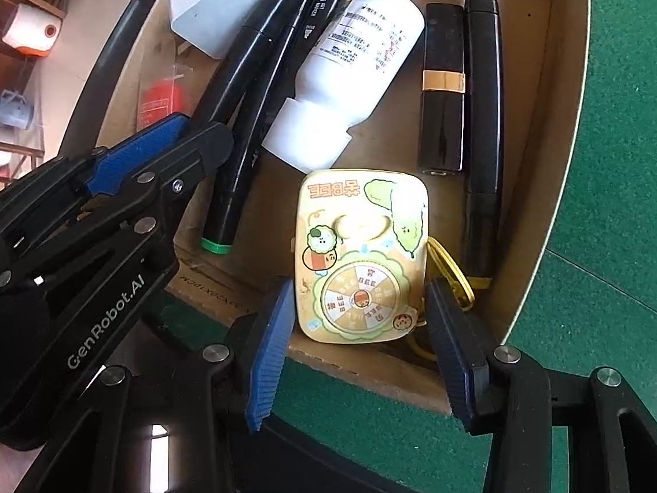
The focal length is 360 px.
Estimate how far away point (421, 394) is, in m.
0.10
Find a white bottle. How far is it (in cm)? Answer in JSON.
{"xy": [357, 54], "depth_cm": 11.7}
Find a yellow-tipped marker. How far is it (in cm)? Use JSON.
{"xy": [481, 100], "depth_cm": 12.3}
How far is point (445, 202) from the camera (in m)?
0.14
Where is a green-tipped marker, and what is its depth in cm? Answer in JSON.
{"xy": [253, 124], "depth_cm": 14.7}
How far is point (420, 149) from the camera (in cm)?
12.9
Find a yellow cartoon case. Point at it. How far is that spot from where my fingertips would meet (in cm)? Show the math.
Where the fingertips would meet: pixel (361, 300), depth ≈ 12.9 cm
Yellow cartoon case: pixel (363, 239), depth ≈ 11.4 cm
Forward = object depth - fingertip depth = 11.4 - 12.9 = -1.5 cm
Right of the fingertips ≈ 0.0 cm
Down from the fingertips ≈ -2.5 cm
Straight-line distance = sqrt(forward^2 + right^2 + down^2) = sqrt((-1.5)^2 + 0.0^2 + (-2.5)^2) = 2.9 cm
